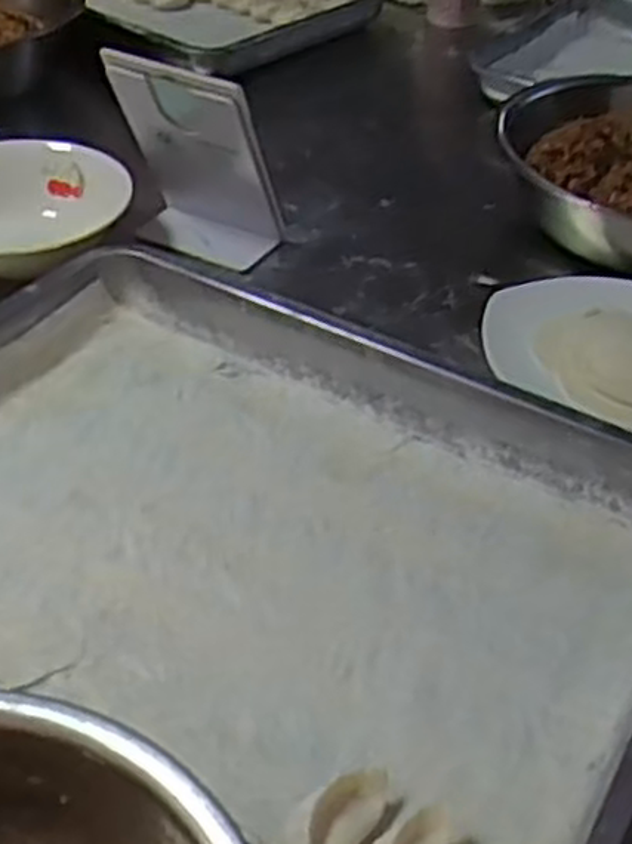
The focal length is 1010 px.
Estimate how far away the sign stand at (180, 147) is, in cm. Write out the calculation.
Edges: (102, 49), (255, 265)
Physical size ≈ 20.9 cm
Apparent size = √((255 − 102)² + (265 − 49)²) = 265 px
Distance from the camera = focal length × physical size / apparent size = 1010 × 20.9 / 265 = 79.7 cm
